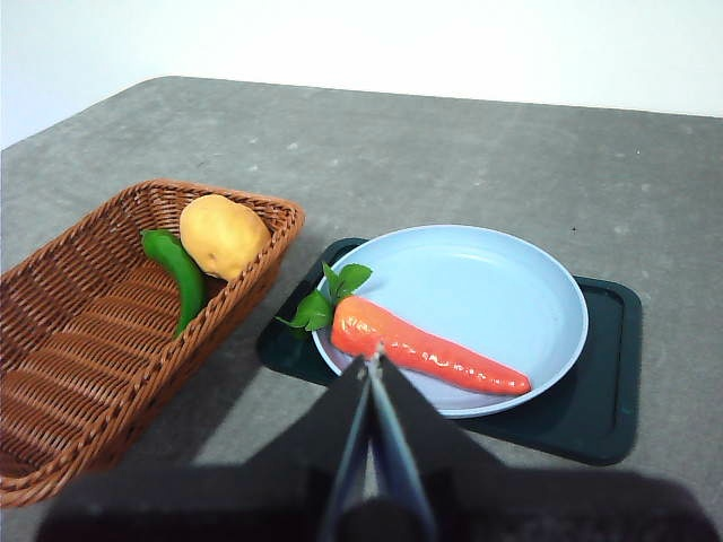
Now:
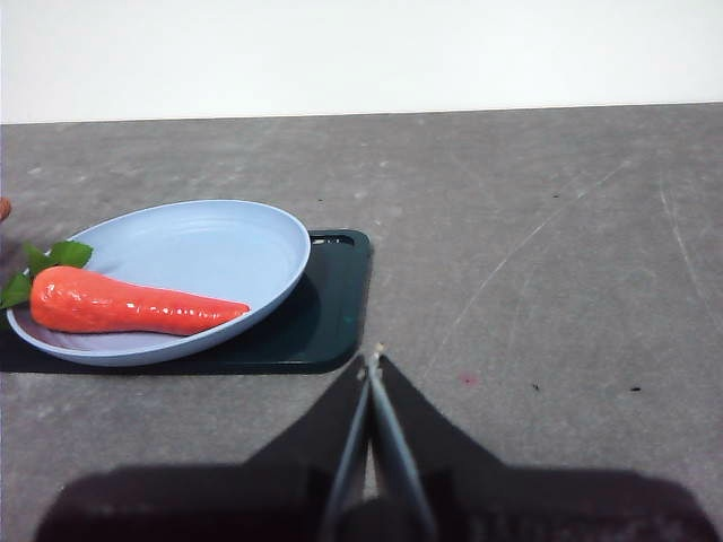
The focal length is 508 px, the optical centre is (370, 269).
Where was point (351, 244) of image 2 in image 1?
[620, 304]
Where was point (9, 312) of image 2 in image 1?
[314, 333]
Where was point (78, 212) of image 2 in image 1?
[337, 205]
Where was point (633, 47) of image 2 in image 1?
out of view
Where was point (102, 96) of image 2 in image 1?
[347, 66]
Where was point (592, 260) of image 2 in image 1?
out of view
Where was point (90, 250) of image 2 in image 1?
[370, 272]
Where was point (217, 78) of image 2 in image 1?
[462, 57]
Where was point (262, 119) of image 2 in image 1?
[500, 103]
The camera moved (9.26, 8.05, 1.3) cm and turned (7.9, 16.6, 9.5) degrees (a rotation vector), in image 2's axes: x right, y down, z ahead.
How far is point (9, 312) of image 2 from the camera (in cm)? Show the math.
Same point in image 1: (314, 333)
Lens distortion: small
Without the rotation = (314, 333) rotated by (-7.9, -16.6, -9.5) degrees = (171, 436)
Disparity in x = 171 - 9 = 162 px
Pixels from centre = 171 - 370 = -199 px
Depth = (focal length * move right - pixels from centre * move ahead) / disparity = (508 * 9.26 - (-199) * 1.3) / 162 = (4704.08 - (-258.7)) / 162 = 4962.78 / 162 = 30.6 cm
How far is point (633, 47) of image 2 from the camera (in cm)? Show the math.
Same point in image 1: out of view, so can't triangulate
Depth ≈ 65.7 cm
